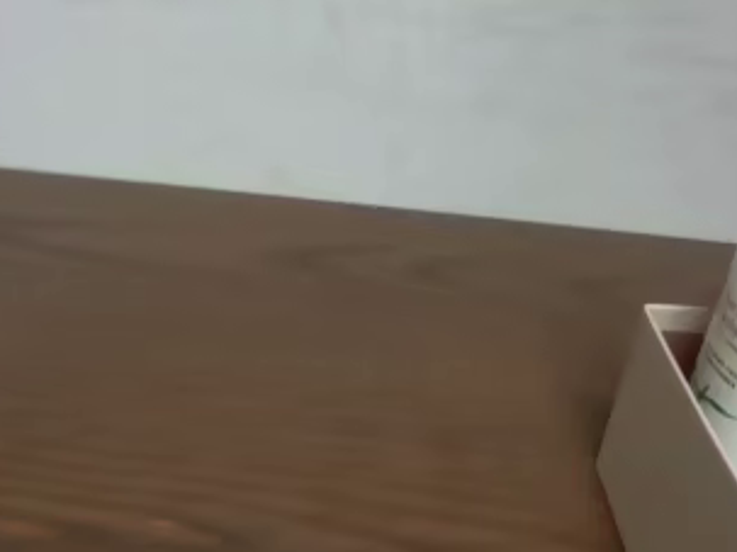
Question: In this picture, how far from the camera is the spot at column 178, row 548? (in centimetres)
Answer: Looks like 31.1 cm.

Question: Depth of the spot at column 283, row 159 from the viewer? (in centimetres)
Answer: Around 60.7 cm.

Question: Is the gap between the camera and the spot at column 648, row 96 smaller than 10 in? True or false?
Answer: false

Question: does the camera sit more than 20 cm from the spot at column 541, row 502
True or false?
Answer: true

